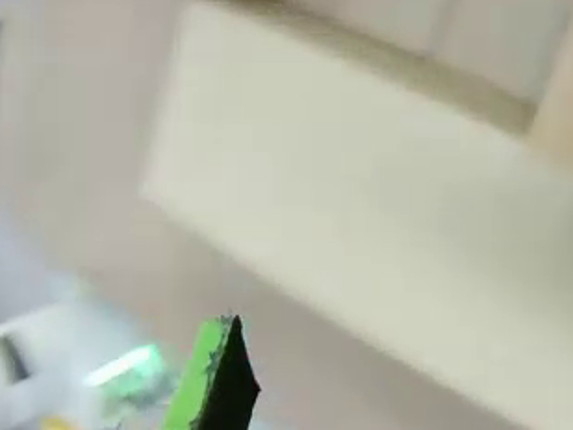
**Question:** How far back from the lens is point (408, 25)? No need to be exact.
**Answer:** 0.41 metres

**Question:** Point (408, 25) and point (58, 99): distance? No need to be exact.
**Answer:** 0.37 metres

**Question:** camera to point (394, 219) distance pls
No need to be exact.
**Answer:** 0.33 metres

